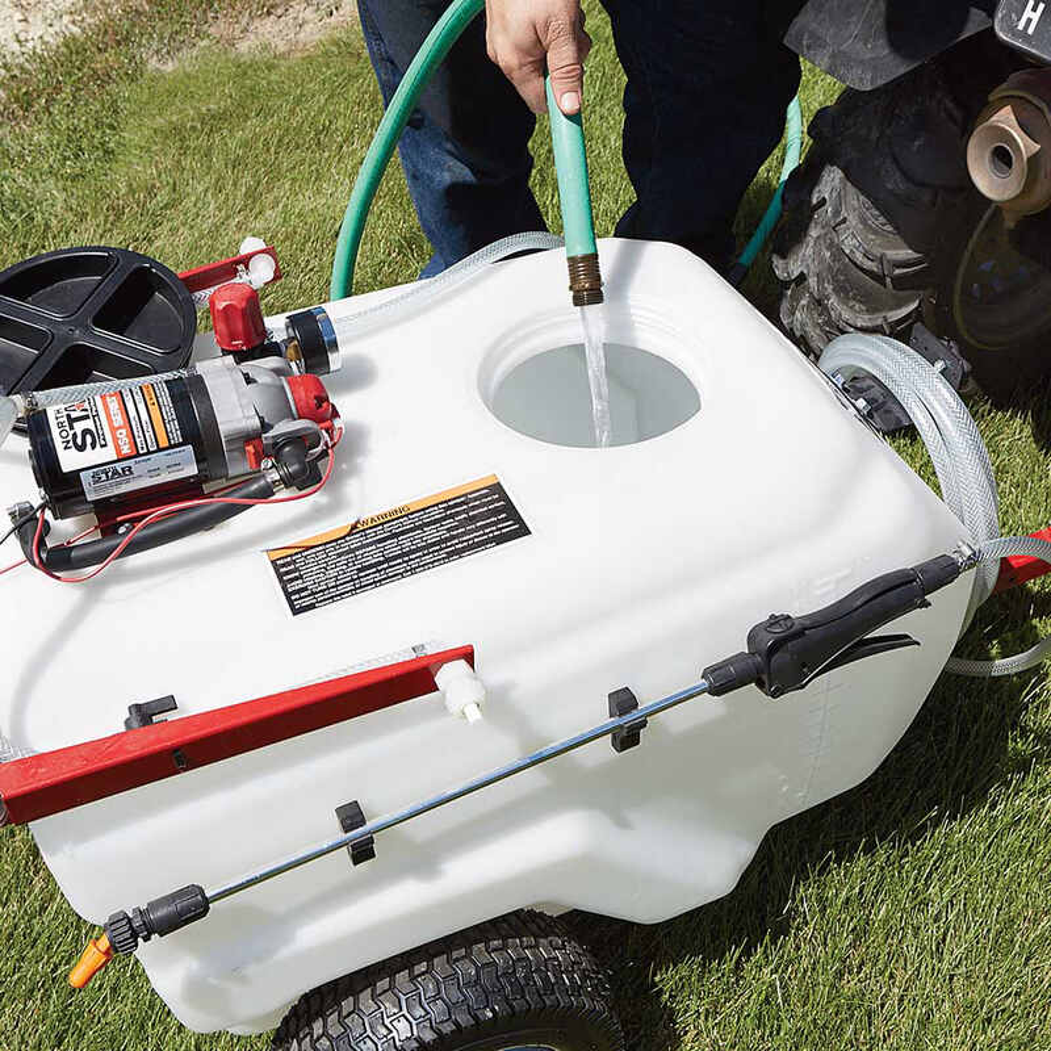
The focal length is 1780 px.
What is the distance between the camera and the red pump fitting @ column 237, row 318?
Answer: ~1.32 m.
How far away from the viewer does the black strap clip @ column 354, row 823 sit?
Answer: ~1.17 m.
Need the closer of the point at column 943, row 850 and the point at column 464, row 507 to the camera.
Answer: The point at column 464, row 507.
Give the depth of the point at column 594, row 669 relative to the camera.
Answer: ~1.22 m.
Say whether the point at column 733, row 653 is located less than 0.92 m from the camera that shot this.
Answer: Nope.
